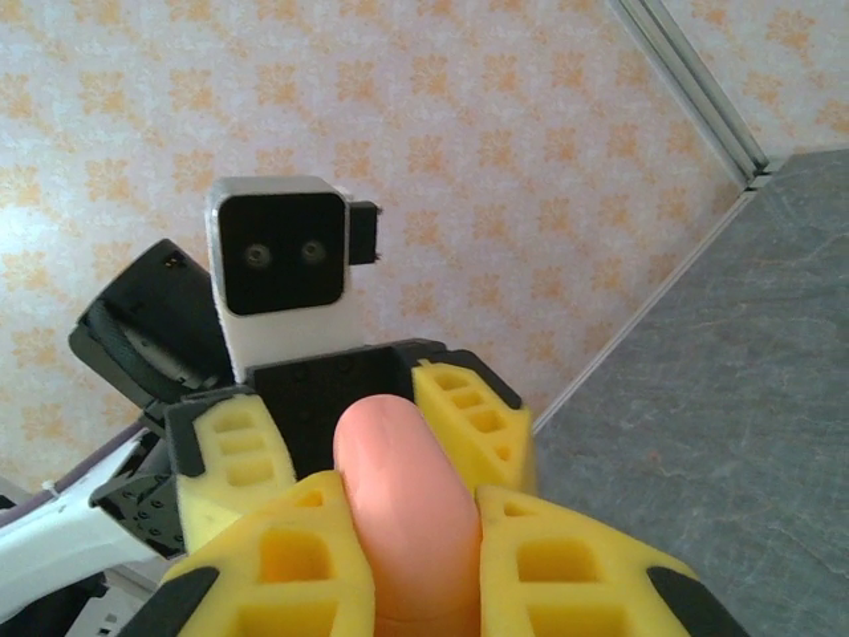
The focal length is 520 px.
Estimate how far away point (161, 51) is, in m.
0.58
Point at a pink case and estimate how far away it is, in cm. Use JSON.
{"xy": [398, 491], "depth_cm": 7.5}
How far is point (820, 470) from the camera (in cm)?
39.3
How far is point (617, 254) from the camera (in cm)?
75.7
